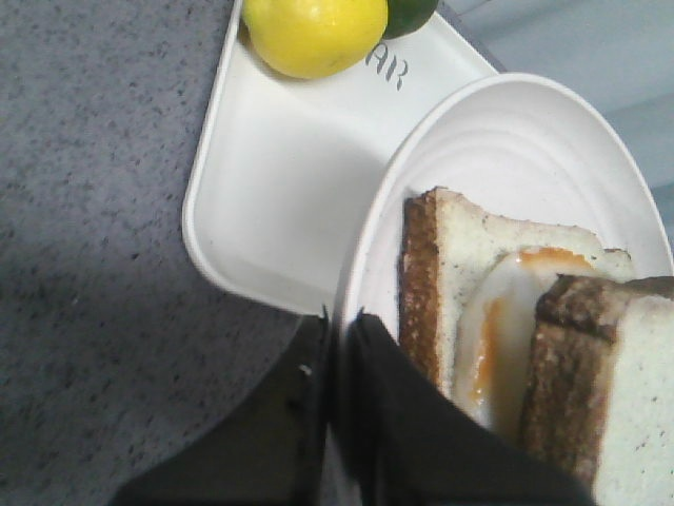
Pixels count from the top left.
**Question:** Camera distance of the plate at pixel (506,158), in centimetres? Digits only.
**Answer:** 20.1

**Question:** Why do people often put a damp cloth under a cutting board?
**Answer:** It keeps the board from sliding around while they chop.

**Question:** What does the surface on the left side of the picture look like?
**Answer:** It is a dark grey surface with lighter speckles.

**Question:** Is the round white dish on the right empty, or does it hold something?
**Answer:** It holds food

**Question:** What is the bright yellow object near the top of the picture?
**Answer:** It is a round yellow fruit that looks like a lemon.

